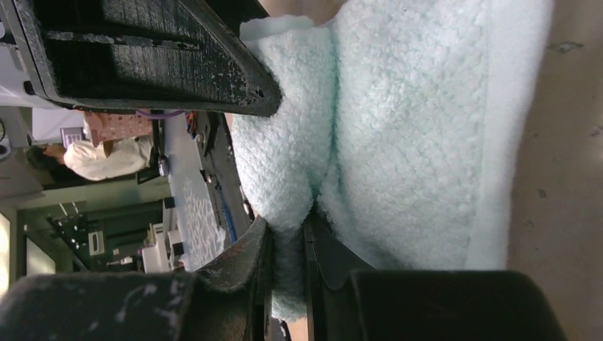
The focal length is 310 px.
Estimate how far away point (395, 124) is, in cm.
9.2
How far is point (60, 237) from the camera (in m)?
4.368
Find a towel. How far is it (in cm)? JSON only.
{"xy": [386, 145], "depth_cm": 9.6}
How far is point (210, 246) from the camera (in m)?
0.431
